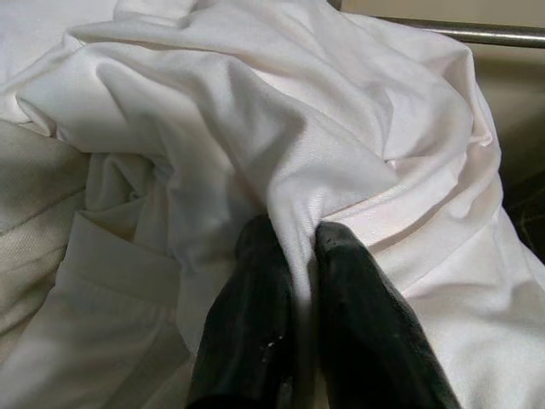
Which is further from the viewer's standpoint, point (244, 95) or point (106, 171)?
point (106, 171)

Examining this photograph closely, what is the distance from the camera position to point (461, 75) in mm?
177

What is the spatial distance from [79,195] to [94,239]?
19 millimetres

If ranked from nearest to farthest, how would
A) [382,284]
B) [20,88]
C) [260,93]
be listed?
[382,284] → [260,93] → [20,88]

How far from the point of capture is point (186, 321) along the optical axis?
100 millimetres

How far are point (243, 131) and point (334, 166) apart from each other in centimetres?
2.6

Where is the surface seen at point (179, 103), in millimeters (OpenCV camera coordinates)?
(-27, -29, 103)

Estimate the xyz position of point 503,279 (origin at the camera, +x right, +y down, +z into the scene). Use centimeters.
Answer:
(8.9, 3.0, 12.8)

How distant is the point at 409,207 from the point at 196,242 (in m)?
0.07

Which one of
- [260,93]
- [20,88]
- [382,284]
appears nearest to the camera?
[382,284]

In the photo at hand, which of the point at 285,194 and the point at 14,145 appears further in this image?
the point at 14,145

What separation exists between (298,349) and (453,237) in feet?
0.26

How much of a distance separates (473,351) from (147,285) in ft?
0.34

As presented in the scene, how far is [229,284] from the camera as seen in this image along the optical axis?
0.07 metres

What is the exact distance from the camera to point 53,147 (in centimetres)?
12.0

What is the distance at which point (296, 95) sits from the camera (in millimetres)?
108

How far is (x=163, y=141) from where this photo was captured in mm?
106

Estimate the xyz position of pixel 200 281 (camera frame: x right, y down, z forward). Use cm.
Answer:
(-2.0, 2.3, 9.8)

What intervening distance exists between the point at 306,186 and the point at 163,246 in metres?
0.06

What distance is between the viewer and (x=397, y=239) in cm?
11.2

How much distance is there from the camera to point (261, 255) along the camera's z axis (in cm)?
7.2

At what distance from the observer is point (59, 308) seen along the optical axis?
0.11 metres

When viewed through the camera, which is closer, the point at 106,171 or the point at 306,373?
the point at 306,373
